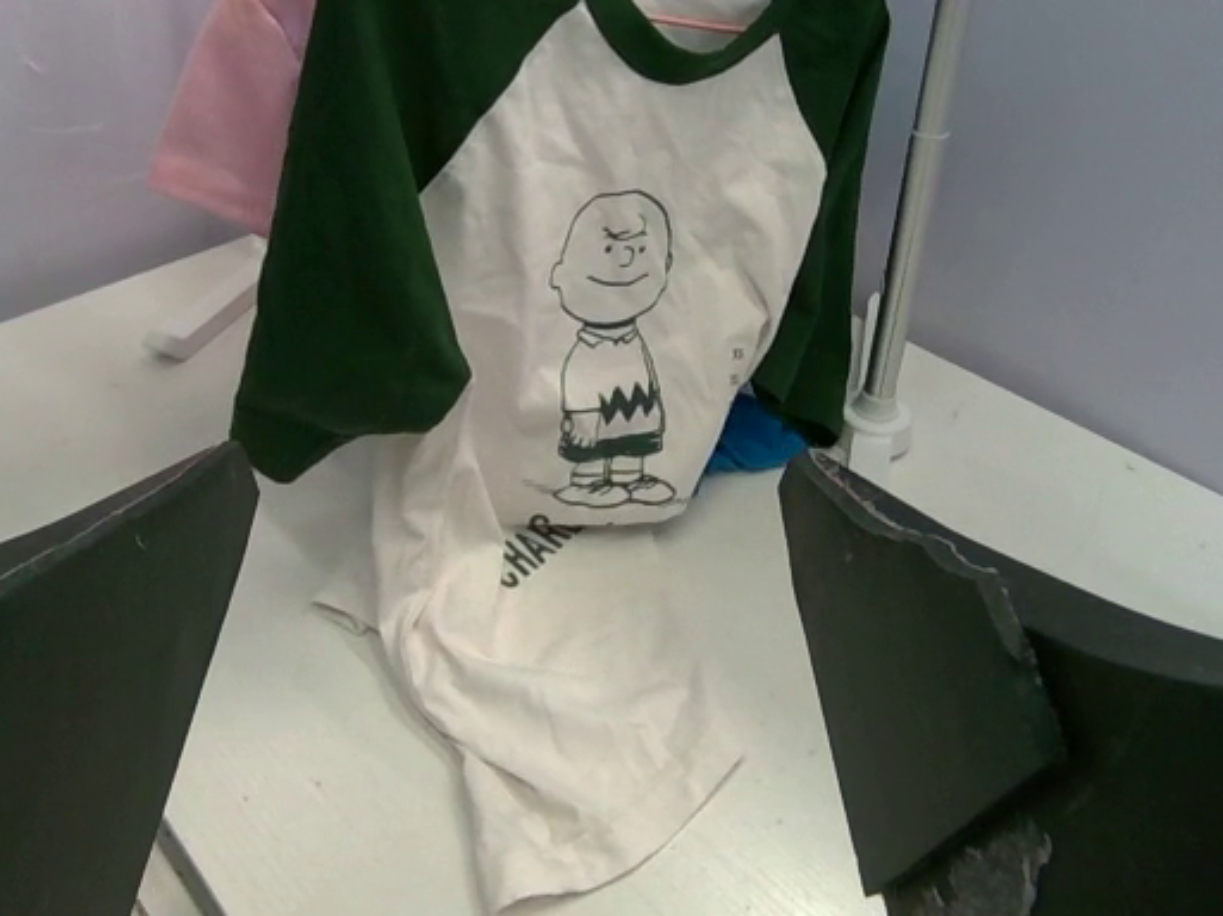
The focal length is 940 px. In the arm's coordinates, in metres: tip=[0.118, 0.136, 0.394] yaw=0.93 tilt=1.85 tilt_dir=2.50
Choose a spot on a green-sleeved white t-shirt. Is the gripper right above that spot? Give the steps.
Green-sleeved white t-shirt: at (601, 258)
Spot straight below the gripper: below the picture
Offset right in the picture ≈ 0.038 m
Offset up in the picture ≈ 0.387 m
Picture right, in the arm's axes = (cos(yaw), sin(yaw)) = (cos(0.93), sin(0.93)) = (0.598, 0.802)
Picture up, in the arm's axes = (-sin(yaw), cos(yaw)) = (-0.802, 0.598)
Move = offset right × picture right + offset up × picture up = 0.038 × (0.598, 0.802) + 0.387 × (-0.802, 0.598) = (-0.288, 0.262) m
New position = tip + move = (0.118, 0.136) + (-0.288, 0.262) = (-0.170, 0.398) m
Length of the move = √((-0.288)² + 0.262²) = 0.389 m
Lined up (within 0.02 m)? 0.389 ≥ 0.02, so no
